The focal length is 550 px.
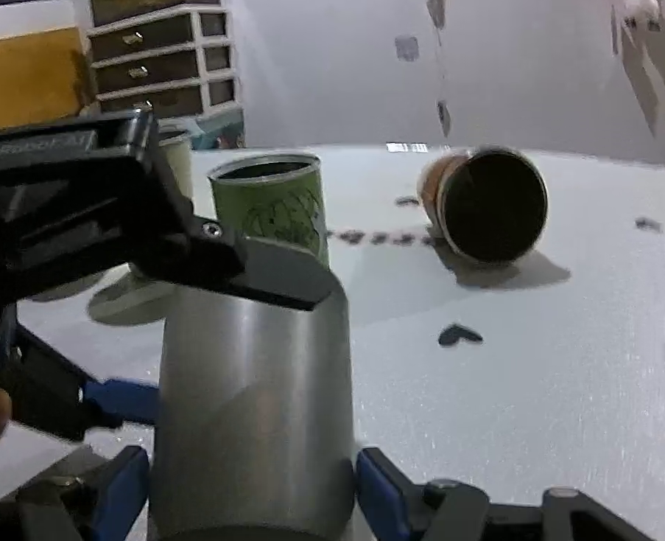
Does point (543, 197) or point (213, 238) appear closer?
point (213, 238)

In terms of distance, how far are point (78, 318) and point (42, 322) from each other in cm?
2.9

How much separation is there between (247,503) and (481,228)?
306mm

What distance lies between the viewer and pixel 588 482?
0.617ft

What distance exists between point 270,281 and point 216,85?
1293 mm

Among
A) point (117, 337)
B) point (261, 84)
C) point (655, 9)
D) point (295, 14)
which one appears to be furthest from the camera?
point (261, 84)

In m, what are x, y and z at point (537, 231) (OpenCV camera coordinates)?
(0.146, -0.030, 0.371)

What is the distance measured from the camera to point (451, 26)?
1183 mm

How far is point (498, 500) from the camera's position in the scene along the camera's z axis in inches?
7.33

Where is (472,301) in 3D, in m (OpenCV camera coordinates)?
(0.087, 0.018, 0.331)

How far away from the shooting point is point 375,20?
1.237m

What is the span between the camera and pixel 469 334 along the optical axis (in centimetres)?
29.6

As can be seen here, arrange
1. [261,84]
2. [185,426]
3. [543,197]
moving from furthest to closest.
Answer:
[261,84], [543,197], [185,426]

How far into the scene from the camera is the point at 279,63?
136.5 cm

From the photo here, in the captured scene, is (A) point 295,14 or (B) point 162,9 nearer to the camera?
(B) point 162,9

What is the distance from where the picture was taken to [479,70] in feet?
3.957

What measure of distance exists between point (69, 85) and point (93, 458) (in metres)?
1.593

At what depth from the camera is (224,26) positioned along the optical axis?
132.8cm

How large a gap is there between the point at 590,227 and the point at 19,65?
1.496 meters

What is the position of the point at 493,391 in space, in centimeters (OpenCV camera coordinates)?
(7.8, 5.6, 24.8)

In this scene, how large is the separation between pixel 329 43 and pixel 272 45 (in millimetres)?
156

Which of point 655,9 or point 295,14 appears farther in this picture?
point 295,14

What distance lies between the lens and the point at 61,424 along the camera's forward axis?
189 millimetres
